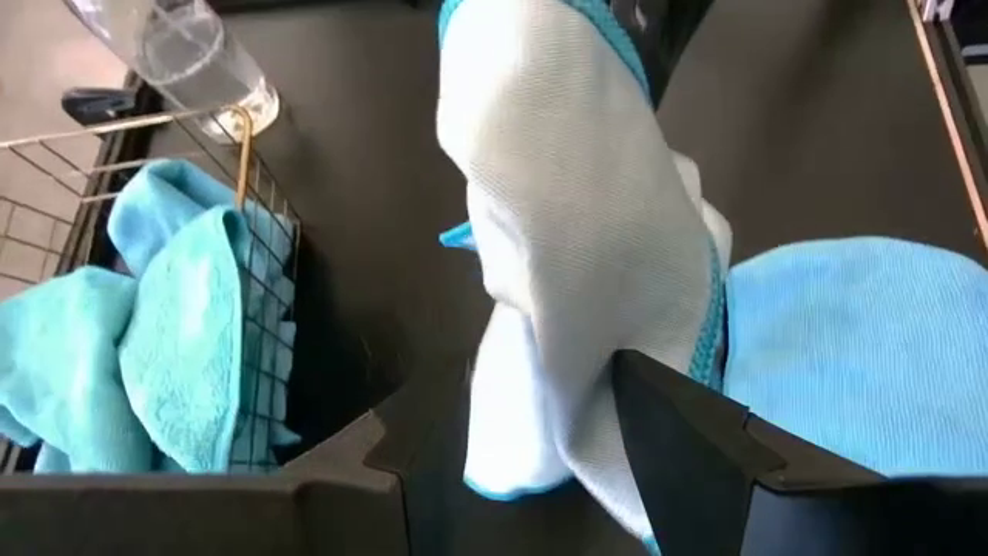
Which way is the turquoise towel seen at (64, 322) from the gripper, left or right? left
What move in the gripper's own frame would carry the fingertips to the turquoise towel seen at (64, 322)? left by 27.6 cm, down by 7.0 cm, forward by 17.8 cm
